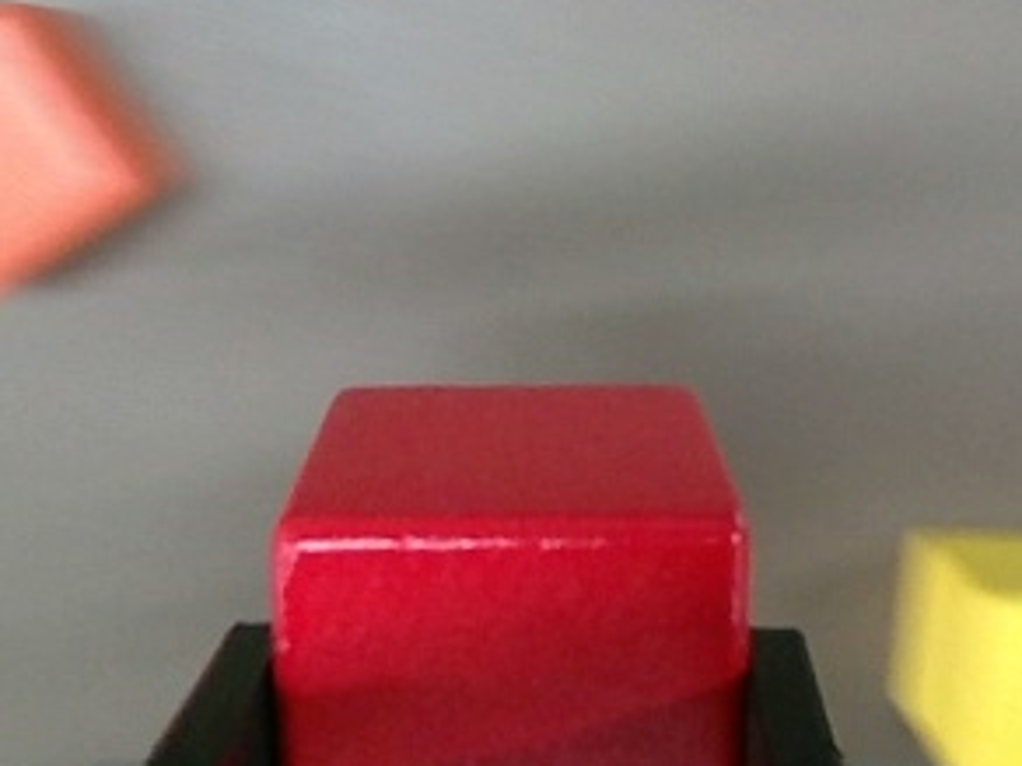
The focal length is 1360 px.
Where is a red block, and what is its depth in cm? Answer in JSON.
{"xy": [516, 662], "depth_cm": 14.5}
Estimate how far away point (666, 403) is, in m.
0.188
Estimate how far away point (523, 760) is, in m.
0.147
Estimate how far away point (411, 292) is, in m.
0.349
